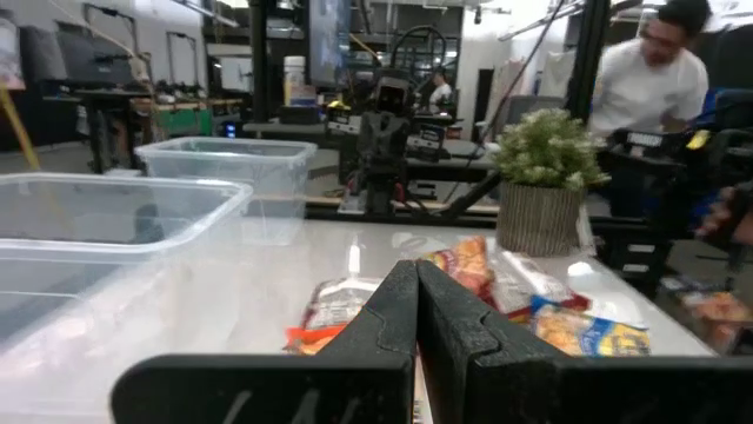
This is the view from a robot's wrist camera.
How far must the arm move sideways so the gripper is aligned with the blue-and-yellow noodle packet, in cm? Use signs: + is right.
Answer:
+18.6
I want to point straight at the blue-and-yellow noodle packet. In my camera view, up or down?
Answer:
down
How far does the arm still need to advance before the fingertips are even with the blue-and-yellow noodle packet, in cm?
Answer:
20.2
